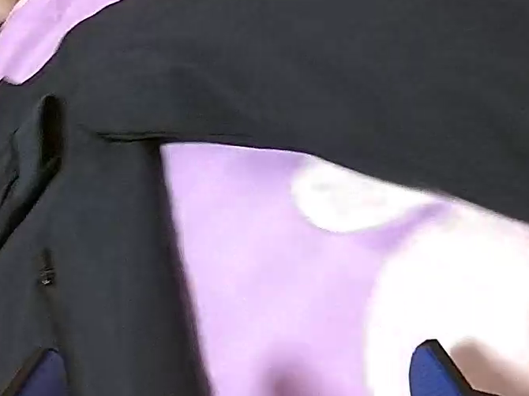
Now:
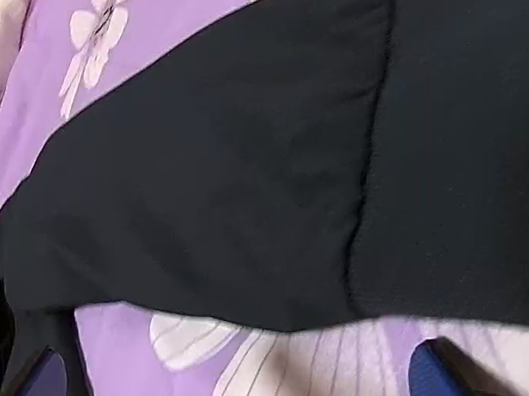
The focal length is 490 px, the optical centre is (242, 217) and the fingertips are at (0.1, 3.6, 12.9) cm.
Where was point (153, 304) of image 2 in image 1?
[327, 156]
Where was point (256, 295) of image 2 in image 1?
[506, 175]
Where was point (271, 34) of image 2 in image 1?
out of view
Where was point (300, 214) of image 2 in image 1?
out of view
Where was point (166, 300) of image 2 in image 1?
[349, 156]
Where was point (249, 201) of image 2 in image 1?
[507, 77]
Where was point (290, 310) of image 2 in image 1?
out of view
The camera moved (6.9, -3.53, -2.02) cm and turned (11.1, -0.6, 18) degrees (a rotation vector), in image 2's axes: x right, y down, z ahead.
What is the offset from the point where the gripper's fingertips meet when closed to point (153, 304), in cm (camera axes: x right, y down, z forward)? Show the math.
In image 1: (327, 156)
Lens distortion: small
Corrected for the turn = (327, 156) rotated by (-11.1, 0.6, -18) degrees = (323, 226)
Parallax in x = 323 - 153 = 170 px
Pixels from centre = 323 - 242 = 81 px
Depth = (focal length · move right - pixels from centre · move ahead) / parallax = (490 · 6.9 - 81 · (-2.02)) / 170 = (3381 - (-163.62)) / 170 = 3544.62 / 170 = 20.9 cm
Right of the camera ≈ -3.9 cm
Down from the camera ≈ 3.8 cm
Offset = (right, down, depth) - fingertips = (-3.9, 3.8, 20.9) - (0.1, 3.6, 12.9) = (-4.0, 0.2, 8.0) cm
Between the fingers? no
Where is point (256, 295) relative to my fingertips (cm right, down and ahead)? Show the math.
In image 1: (506, 175)
Lens distortion: too large to triangulate
Estimated depth ≈ 15.5 cm
Right of the camera = (x - centre x) · depth / focal length = (256 - 242) · 15.5 / 490 = 0.4 cm
Down from the camera = (y - centre y) · depth / focal length = (295 - 217) · 15.5 / 490 = 2.5 cm
Offset = (right, down, depth) - fingertips = (0.4, 2.5, 15.5) - (0.1, 3.6, 12.9) = (0.3, -1.1, 2.6) cm
Between the fingers? no
